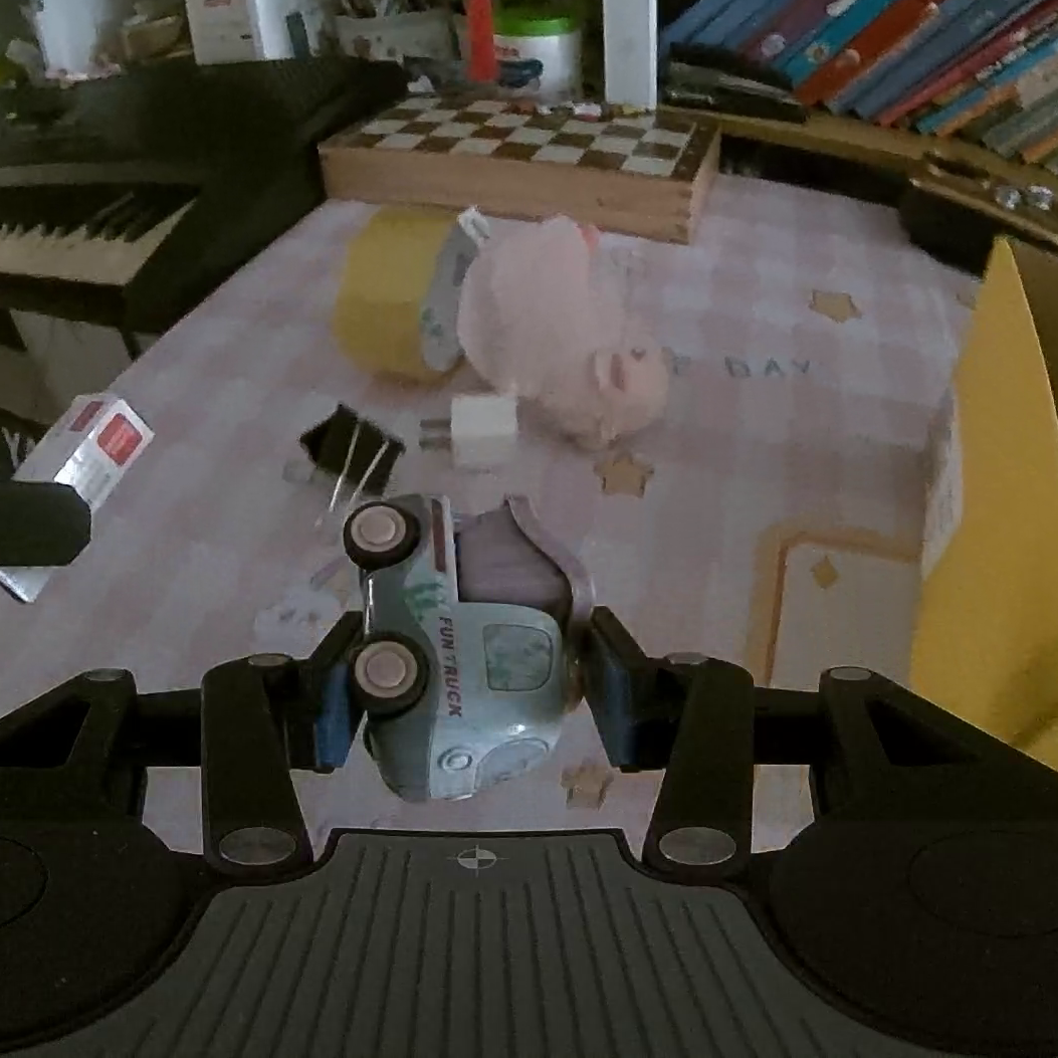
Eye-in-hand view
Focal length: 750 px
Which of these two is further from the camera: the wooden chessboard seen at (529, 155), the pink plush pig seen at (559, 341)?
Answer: the wooden chessboard
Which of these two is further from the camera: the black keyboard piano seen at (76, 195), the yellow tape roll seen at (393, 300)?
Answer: the black keyboard piano
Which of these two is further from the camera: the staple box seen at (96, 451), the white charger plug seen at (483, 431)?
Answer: the white charger plug
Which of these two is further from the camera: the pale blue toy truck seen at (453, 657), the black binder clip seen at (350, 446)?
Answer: the black binder clip
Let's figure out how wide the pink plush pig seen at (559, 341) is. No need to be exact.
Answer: 72 millimeters
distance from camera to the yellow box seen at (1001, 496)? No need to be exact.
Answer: 191 millimeters
